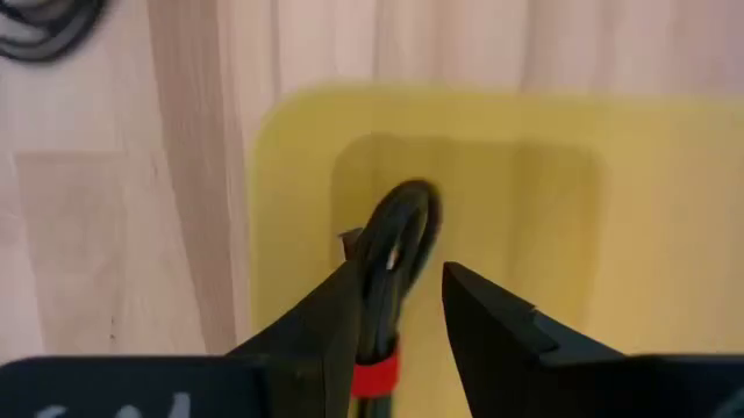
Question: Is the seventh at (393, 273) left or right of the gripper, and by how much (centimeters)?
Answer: 0.3cm to the left

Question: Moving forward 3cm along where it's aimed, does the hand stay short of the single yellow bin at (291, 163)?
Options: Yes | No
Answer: Yes

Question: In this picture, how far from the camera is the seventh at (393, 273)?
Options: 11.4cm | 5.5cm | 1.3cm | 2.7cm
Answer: 11.4cm

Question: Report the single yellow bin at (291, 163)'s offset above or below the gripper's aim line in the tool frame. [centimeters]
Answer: 1.8cm up

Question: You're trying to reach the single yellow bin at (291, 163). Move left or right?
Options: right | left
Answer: left

